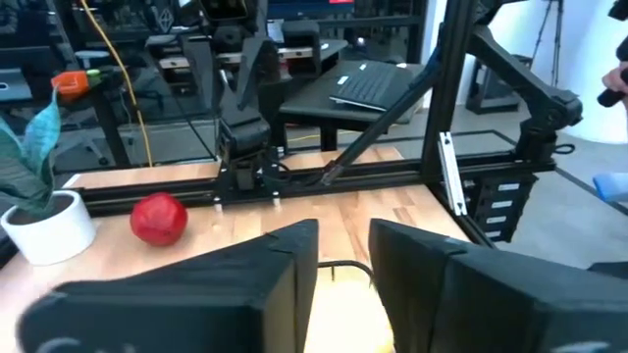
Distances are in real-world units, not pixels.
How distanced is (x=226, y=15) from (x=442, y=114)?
39.7cm

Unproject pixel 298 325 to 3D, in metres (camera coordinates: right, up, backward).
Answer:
(-0.004, -0.029, -0.063)

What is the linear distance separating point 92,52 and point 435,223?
2.886 meters

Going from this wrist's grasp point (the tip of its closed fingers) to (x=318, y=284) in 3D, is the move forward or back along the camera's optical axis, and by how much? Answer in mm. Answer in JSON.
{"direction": "forward", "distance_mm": 317}

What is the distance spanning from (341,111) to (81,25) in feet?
9.106

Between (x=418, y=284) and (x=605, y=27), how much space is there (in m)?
3.616

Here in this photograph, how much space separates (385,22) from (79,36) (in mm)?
2671

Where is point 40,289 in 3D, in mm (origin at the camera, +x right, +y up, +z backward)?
(-380, -153, -432)

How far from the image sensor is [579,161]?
8.094ft

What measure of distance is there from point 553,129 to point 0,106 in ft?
6.851

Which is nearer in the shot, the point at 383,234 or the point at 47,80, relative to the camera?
the point at 383,234

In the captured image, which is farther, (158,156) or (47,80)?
(158,156)

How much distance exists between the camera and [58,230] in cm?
46.1

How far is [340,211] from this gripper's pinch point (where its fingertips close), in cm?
47.1

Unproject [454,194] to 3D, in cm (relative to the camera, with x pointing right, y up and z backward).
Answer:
(24.9, -2.9, -57.2)

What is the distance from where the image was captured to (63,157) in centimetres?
238.9

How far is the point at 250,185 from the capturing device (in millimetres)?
594

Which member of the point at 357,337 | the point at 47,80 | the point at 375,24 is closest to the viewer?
the point at 357,337

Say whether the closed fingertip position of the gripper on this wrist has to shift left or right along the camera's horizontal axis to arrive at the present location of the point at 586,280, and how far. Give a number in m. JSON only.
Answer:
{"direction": "right", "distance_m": 0.028}

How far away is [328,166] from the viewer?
0.611m

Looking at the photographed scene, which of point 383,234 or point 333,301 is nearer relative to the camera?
point 383,234

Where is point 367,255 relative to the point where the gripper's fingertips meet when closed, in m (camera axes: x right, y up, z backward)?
(0.066, -0.097, -0.370)

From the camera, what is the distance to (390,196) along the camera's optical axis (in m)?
0.617

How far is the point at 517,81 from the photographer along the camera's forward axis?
0.637 m

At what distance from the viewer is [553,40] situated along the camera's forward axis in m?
2.953

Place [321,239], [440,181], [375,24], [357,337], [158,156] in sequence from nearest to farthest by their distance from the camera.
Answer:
[357,337] < [321,239] < [440,181] < [158,156] < [375,24]

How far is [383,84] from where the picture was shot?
3.015 feet
